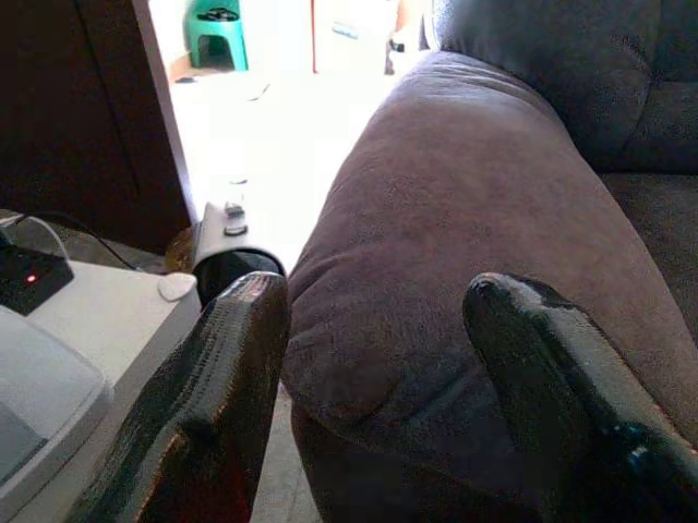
The rounded sofa armrest at pixel (x=458, y=251) appears at a camera distance of 23.7 cm.
Point (x=638, y=129) appears at a camera distance of 59.7 cm.
Point (x=238, y=235) appears at a camera distance of 83.1 cm.
Point (x=7, y=452) appears at a camera distance of 33.7 cm.
Point (x=454, y=85) appears at a camera distance of 49.5 cm.
Point (x=653, y=235) appears at a camera distance of 48.6 cm.
The camera sees point (x=616, y=71) at a depth of 57.7 cm.
